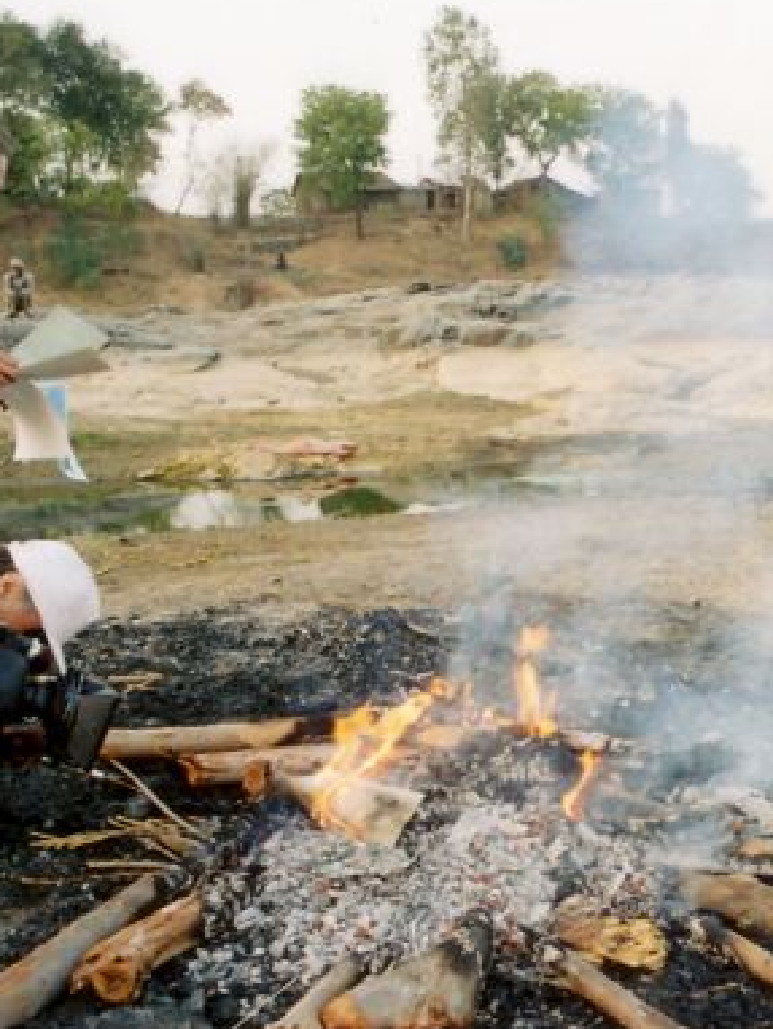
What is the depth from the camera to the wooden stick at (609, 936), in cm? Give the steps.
Edges: (550, 924), (669, 952)
True span parallel to the image plane ≈ 36.9 cm
Span in pixels = √((669 − 550)² + (952 − 924)²) = 122 px
Focal length ≈ 1250 px
Depth = focal length × true span ÷ span in pixels = 1250 × 36.9 ÷ 122 = 378.1 cm
